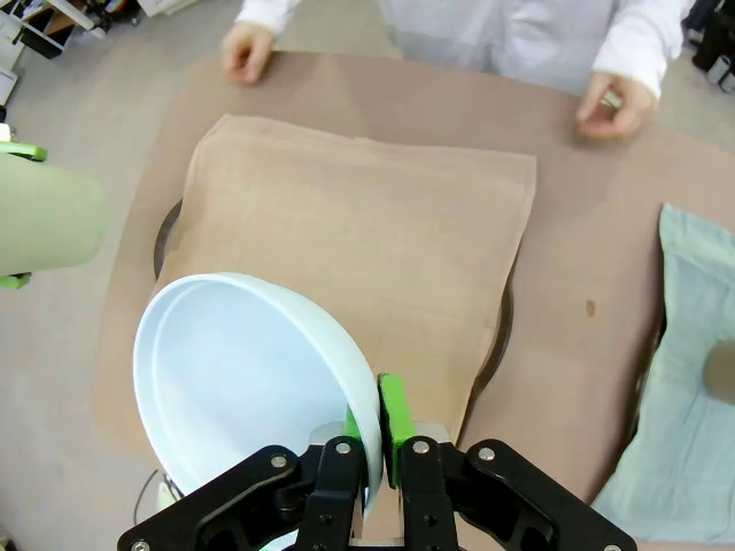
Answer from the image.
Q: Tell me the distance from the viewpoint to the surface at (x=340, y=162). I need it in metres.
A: Close to 0.457 metres.
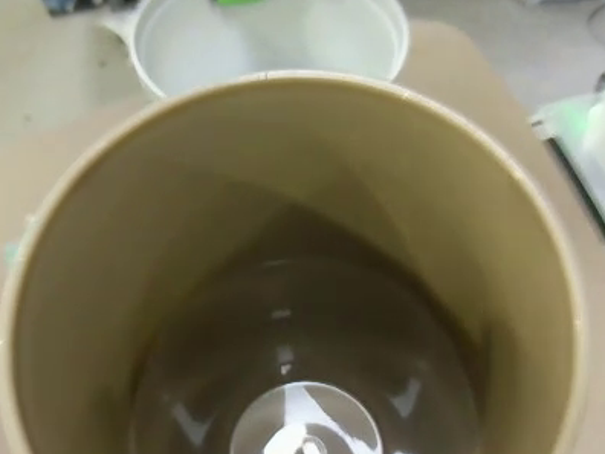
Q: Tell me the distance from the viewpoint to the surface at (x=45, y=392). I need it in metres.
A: Close to 0.089 metres.
